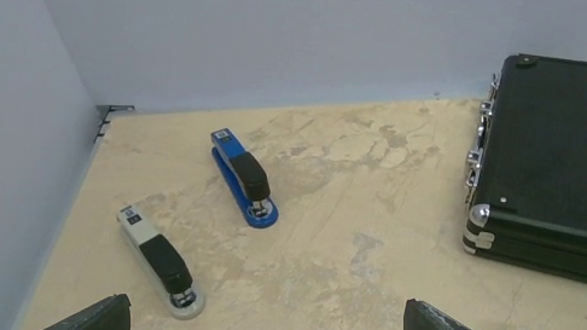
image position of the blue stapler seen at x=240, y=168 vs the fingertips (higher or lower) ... higher
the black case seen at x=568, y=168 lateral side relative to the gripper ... right
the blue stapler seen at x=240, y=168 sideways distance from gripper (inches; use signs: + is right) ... -1.8
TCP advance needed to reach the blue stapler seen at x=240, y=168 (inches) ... 12.0
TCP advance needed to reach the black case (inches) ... 10.5
